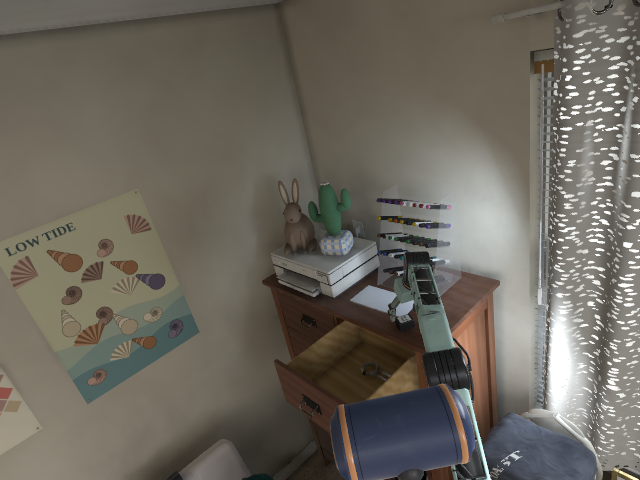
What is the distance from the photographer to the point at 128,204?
1588mm

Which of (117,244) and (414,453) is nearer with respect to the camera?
(414,453)

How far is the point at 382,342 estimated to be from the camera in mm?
1679

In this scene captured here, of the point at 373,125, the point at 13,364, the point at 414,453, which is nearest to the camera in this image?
the point at 414,453

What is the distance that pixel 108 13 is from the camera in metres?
1.293

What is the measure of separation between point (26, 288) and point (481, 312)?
5.356ft

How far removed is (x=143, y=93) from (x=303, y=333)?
47.74 inches

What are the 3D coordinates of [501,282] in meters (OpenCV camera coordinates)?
(0.711, 0.166, 1.627)

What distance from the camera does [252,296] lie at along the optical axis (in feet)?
6.758

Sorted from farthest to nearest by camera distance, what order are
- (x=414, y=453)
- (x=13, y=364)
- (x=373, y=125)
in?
1. (x=373, y=125)
2. (x=13, y=364)
3. (x=414, y=453)

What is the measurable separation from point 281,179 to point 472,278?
1.002 meters

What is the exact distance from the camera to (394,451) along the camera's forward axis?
59.6cm

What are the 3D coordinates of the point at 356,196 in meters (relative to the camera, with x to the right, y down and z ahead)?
(0.178, -0.212, 2.025)

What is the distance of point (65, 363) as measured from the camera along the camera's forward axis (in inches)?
60.38

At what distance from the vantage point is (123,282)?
1.626m

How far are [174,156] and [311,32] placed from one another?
795 mm

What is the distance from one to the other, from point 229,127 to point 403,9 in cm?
84.0

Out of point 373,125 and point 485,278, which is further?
point 373,125

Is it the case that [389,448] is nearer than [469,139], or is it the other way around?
[389,448]

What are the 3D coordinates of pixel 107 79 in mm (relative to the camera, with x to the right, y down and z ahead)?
(-752, -568, 1469)

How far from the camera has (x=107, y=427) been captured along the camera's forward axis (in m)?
1.685

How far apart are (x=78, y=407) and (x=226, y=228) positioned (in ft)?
2.981

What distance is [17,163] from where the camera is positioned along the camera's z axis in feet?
4.392
